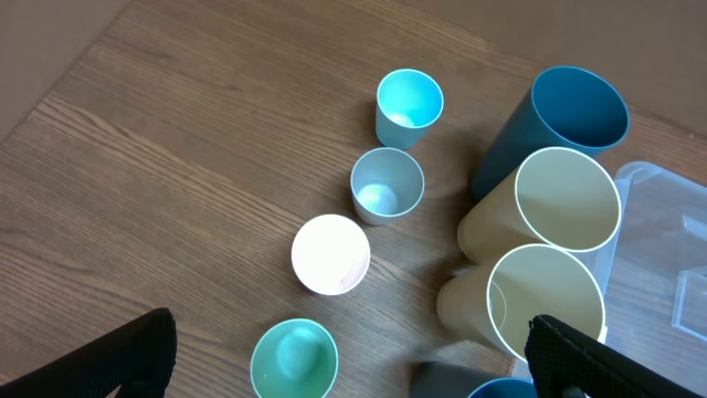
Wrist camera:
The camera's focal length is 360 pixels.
distance from camera to the surface at [191, 129]? No need to be exact. Don't use digits.
forty-six centimetres

how far is the surface at [428, 94] from the surface at [284, 207] in real life
No need to be exact. Don't use digits.
twenty-two centimetres

Estimate the camera's range to the surface at [98, 63]. No need to be exact. Don't use digits.
forty-eight centimetres

For this image, determine the depth of the surface at [661, 110]. No need to be exact. Don't use digits.
fifty-three centimetres

Find the distance between the surface at [411, 300] and the surface at [661, 110]. No need to be exact. Don't use digits.
forty-eight centimetres

Tell me the distance between the camera and the surface at [411, 300]. No need to be exact. Don't use digits.
forty-two centimetres

The surface at [168, 55] is how far from the camera? No need to be exact. Don't use digits.
forty-nine centimetres

